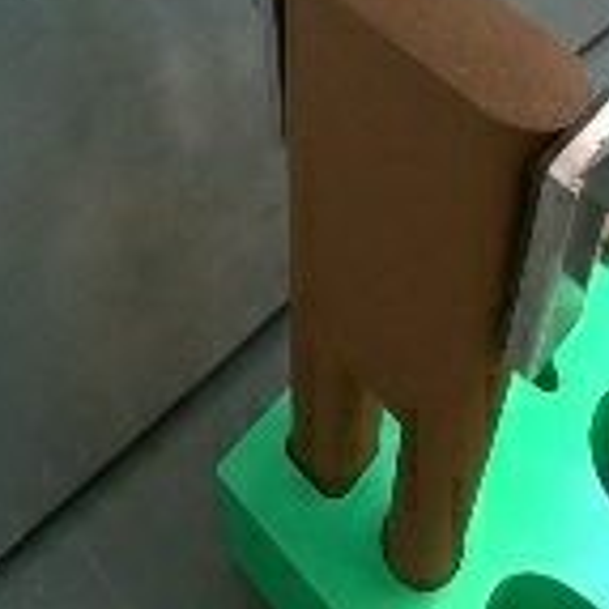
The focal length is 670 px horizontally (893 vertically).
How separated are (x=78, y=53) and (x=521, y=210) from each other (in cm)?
21.4

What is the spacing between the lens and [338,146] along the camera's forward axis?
143mm

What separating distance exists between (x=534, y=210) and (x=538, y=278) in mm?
10

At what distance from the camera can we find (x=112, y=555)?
271 millimetres

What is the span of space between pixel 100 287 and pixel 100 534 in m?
0.075

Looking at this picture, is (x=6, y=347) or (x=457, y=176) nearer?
(x=457, y=176)

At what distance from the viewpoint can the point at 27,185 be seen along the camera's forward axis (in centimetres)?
26.8

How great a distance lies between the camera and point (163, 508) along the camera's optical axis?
282 millimetres

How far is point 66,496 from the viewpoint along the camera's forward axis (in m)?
0.279

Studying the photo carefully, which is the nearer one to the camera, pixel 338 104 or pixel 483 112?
pixel 483 112

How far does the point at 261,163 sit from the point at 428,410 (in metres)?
0.183

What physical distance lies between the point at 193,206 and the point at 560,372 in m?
0.165

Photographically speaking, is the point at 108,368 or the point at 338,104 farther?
the point at 108,368

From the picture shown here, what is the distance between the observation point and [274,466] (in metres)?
0.232

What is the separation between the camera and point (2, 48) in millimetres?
263

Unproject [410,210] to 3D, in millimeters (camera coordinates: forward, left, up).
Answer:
(133, -21, 14)

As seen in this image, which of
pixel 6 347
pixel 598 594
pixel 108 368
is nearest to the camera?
pixel 598 594

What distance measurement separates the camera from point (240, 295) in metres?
0.316

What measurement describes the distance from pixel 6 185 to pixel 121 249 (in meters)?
0.046

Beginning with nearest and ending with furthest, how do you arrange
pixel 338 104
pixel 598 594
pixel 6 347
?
pixel 338 104 → pixel 598 594 → pixel 6 347

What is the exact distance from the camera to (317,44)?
0.136 m

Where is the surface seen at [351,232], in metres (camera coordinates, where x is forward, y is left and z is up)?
(0.152, -0.011, 0.012)

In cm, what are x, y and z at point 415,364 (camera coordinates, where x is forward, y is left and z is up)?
(15.3, -2.6, -1.0)
